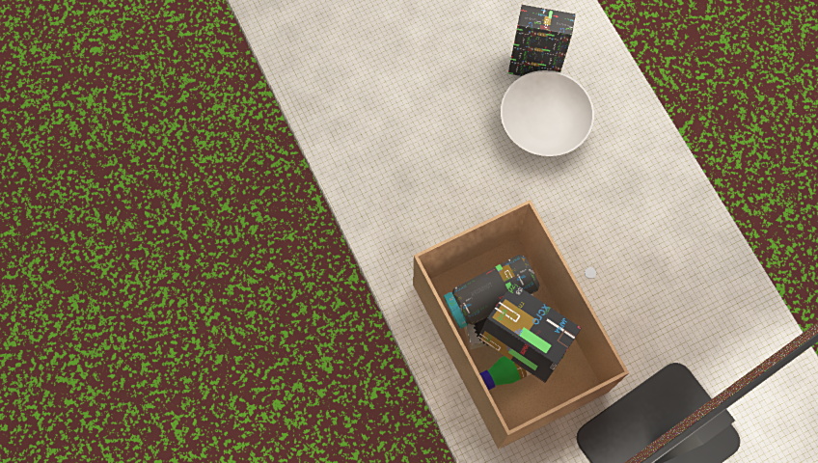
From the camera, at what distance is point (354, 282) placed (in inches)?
107.65

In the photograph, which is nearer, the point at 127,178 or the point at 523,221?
the point at 523,221

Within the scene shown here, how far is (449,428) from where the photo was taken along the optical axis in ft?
5.511

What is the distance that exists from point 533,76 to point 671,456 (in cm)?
68.0

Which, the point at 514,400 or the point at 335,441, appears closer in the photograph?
the point at 514,400

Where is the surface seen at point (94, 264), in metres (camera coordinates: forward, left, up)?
(2.746, 0.817, -0.086)

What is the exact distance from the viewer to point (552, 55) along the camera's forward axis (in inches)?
70.15

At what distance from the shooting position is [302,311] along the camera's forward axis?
8.890 ft

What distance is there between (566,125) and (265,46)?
0.552 metres

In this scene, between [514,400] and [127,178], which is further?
[127,178]

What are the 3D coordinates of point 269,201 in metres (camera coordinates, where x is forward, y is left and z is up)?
(2.803, 0.369, 0.080)

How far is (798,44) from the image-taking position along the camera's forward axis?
9.691ft

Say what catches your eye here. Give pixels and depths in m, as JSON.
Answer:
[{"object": "box", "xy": [540, 40], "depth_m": 1.744}]

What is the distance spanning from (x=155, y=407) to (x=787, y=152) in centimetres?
178.7

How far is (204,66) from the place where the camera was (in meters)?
2.927

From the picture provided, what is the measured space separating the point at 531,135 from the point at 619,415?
49.9 cm

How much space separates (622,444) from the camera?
1663mm

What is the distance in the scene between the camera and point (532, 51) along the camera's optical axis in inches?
70.17
